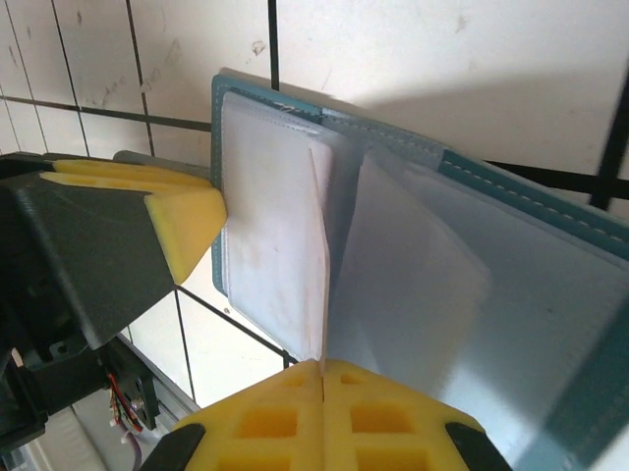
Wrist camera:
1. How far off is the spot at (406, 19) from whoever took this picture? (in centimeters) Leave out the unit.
9.8
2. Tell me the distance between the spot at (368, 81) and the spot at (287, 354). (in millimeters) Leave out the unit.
125
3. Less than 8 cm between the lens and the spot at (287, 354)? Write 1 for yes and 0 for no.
0
